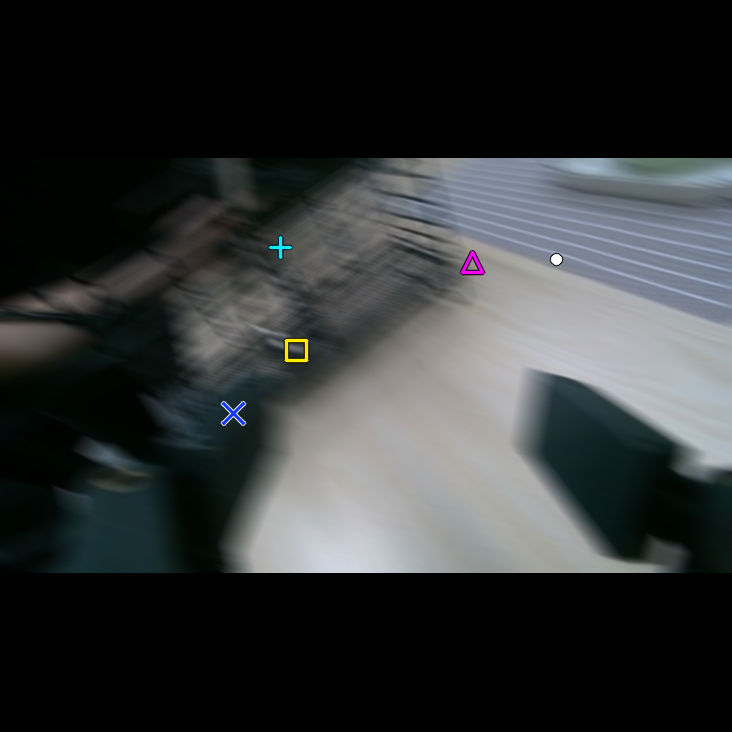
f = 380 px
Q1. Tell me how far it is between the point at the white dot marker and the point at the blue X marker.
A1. 26.8 centimeters

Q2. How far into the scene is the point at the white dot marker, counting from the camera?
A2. 26.9 centimeters

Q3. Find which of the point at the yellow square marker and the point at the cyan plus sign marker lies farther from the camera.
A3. the point at the cyan plus sign marker

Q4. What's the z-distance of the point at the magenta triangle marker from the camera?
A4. 31.0 centimeters

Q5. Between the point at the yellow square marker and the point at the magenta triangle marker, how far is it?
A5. 16.3 centimeters

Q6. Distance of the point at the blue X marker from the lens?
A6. 7.6 centimeters

